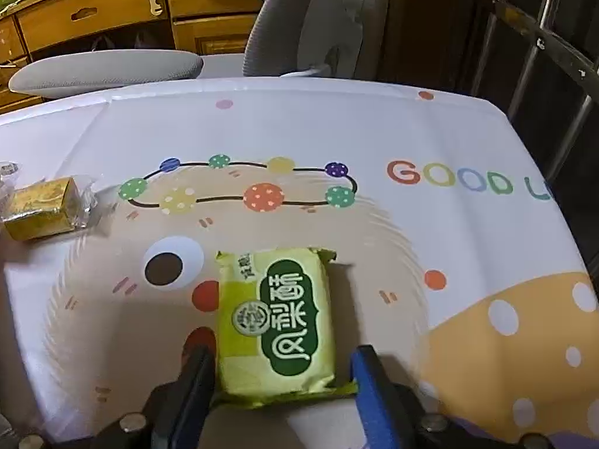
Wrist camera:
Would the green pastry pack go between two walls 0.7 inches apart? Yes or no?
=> No
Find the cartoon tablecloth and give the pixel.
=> (340, 133)
